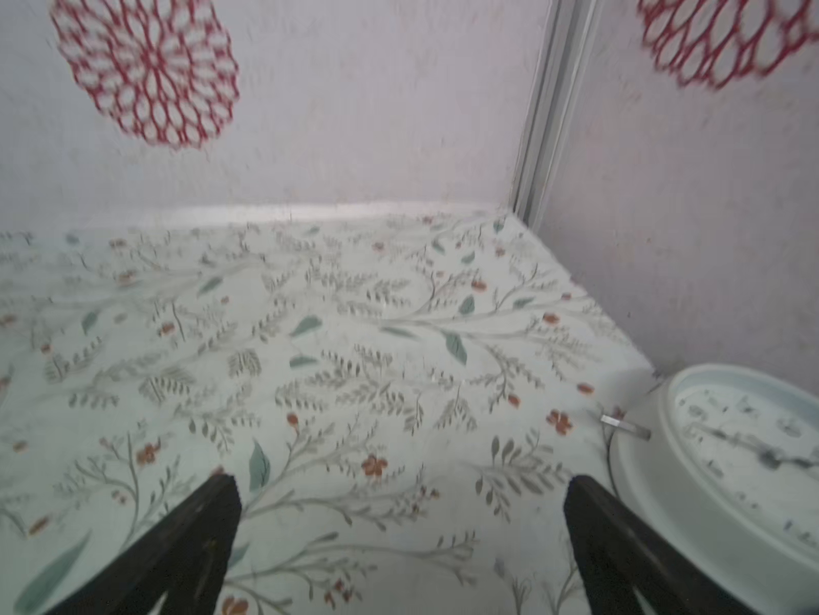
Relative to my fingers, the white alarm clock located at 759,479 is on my right.
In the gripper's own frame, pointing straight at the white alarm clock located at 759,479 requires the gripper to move down.
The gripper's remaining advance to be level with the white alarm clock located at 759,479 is 50 mm.
